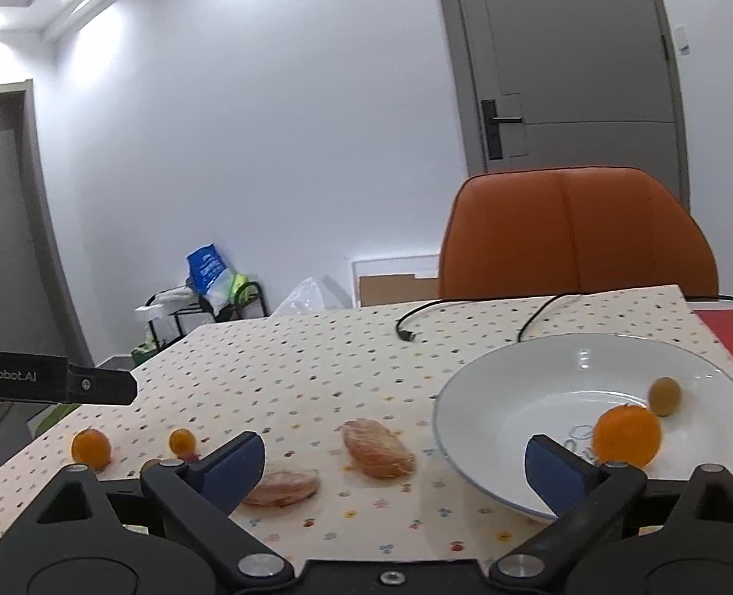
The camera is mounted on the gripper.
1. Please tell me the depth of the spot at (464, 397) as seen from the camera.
Approx. 29 cm.
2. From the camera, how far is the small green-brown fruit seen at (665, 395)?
Approx. 25 cm.
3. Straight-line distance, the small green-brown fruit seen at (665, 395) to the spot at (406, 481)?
Approx. 19 cm.
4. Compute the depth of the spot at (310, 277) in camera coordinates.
Approx. 185 cm.
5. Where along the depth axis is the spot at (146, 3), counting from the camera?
Approx. 179 cm.
